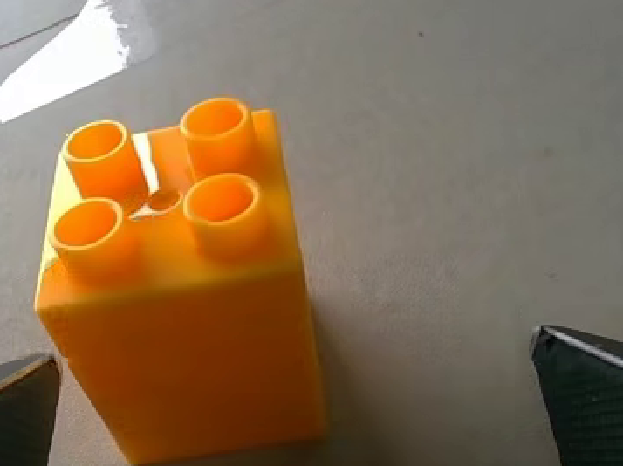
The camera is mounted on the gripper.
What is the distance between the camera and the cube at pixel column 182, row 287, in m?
0.080
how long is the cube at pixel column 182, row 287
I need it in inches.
1.9
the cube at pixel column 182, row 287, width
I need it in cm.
3.1
